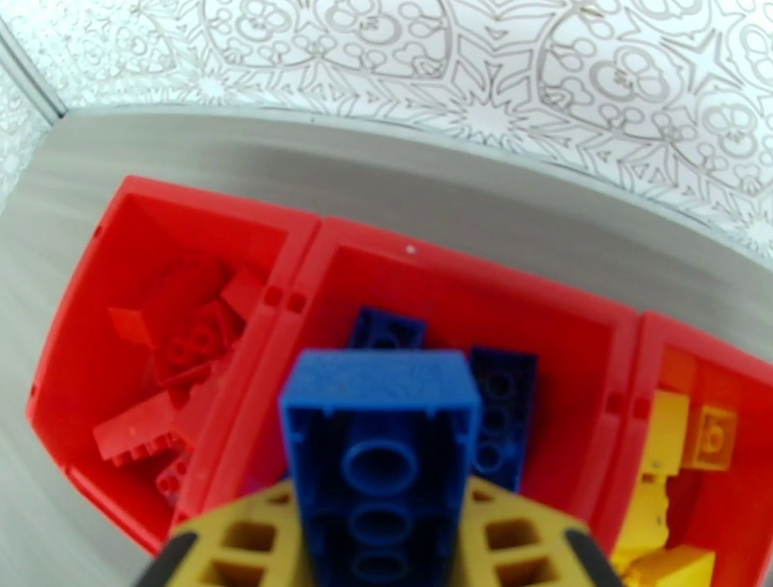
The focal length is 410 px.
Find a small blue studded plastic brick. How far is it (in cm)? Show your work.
Location: (380, 328)
Edges: (354, 327), (424, 330)
Size in pixels = sqrt((424 - 354)**2 + (330 - 327)**2) = 70 px
Physical size ~ 3.1 cm
Distance = focal length * physical size / size in pixels = 410 * 3.1 / 70 = 18.2 cm
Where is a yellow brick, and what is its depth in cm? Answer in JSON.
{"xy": [664, 563], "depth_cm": 11.5}
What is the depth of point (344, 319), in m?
0.166
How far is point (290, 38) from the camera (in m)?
0.234
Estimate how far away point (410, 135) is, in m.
0.274
